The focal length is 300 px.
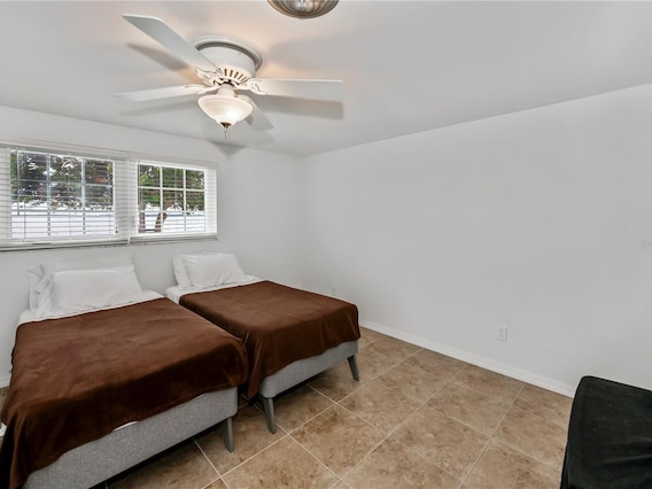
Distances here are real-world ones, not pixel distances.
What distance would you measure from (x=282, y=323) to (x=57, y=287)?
1826mm

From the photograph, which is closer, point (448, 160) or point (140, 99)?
point (140, 99)

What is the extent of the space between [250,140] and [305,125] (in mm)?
891

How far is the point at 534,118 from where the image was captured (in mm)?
2504

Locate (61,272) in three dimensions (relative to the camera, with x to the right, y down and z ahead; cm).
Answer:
(-216, 23, 238)

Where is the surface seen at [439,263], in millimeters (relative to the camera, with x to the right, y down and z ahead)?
(1139, 191, 3112)

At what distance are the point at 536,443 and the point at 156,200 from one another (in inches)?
149

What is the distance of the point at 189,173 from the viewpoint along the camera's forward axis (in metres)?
3.46

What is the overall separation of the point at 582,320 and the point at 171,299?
351 centimetres

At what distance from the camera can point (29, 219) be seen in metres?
2.44

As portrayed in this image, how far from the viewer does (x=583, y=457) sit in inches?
39.3

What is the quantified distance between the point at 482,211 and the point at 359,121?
140cm

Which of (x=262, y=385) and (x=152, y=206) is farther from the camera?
(x=152, y=206)

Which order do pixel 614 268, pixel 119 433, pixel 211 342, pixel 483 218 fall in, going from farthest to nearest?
pixel 483 218 → pixel 614 268 → pixel 211 342 → pixel 119 433

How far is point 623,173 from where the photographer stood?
7.15ft

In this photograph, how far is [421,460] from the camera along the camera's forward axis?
1.76 metres

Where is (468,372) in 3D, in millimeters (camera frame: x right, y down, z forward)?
(1267, 1140, 2748)

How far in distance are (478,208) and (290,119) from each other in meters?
1.91

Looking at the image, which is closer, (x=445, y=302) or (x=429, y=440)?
(x=429, y=440)

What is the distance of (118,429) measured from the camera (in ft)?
4.50

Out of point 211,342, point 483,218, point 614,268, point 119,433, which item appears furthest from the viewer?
point 483,218

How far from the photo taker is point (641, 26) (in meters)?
1.47

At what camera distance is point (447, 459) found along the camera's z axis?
5.82 feet
